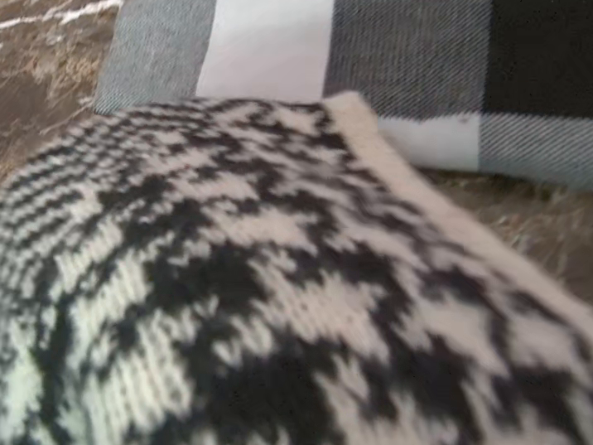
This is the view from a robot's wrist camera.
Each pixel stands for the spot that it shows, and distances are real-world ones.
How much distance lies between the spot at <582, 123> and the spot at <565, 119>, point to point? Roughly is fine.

Best guess: 6 millimeters.

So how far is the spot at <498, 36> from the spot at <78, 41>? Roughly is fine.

288 millimeters or so.

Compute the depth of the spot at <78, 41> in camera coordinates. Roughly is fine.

404 millimeters.

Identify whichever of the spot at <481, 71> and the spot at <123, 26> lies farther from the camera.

The spot at <123, 26>.

